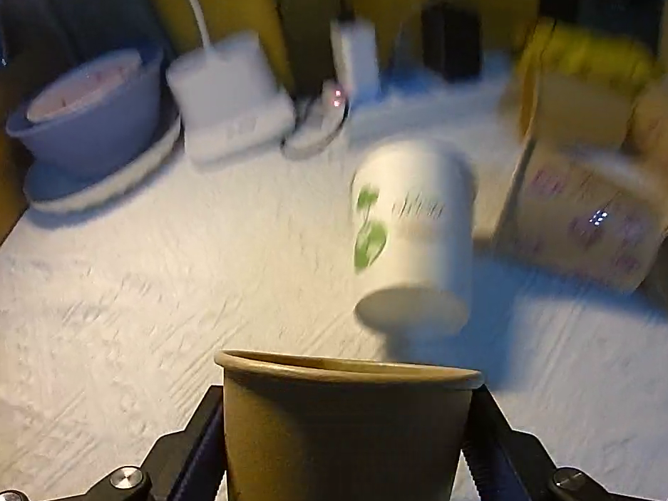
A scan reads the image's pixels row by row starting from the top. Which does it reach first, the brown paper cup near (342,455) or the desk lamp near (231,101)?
the desk lamp
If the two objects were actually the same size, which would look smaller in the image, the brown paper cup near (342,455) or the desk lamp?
the desk lamp
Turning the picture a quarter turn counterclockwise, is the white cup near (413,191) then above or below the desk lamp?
above
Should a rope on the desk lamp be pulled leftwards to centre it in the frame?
no
